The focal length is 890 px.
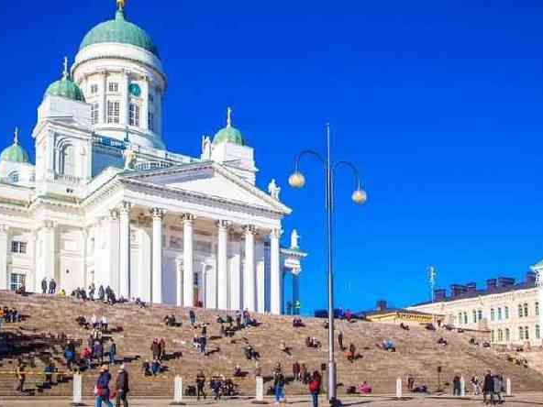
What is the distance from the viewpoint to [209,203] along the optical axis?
68285 millimetres

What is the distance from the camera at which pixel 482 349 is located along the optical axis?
62.2 meters

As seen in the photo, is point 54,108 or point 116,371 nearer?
point 116,371

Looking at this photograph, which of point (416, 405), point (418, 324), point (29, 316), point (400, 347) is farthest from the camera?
point (418, 324)

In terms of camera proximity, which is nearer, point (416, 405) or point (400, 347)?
point (416, 405)

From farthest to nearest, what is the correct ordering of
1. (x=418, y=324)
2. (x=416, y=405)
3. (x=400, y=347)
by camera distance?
(x=418, y=324) → (x=400, y=347) → (x=416, y=405)

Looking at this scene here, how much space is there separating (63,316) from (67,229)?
21103 mm

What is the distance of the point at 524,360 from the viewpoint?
62.3 metres

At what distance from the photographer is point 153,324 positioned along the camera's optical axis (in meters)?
50.3

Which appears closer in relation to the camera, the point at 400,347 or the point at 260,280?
the point at 400,347

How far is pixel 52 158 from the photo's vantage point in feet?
227

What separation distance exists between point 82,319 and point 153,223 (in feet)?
60.4

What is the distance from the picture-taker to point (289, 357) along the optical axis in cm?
4985

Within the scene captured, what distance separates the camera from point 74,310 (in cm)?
4975

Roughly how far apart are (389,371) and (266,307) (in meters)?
25.3

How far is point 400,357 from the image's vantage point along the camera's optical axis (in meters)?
54.8

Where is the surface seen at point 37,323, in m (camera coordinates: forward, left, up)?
(45.61, 11.97, -6.11)

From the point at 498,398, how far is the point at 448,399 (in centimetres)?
226

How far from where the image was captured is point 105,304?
52253mm

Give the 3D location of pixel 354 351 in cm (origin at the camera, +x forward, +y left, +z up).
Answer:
(5241, -486, -868)

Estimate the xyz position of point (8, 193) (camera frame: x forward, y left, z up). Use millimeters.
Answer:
(69251, 20385, 747)

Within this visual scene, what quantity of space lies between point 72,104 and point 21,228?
35.3 ft

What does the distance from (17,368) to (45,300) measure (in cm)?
1479
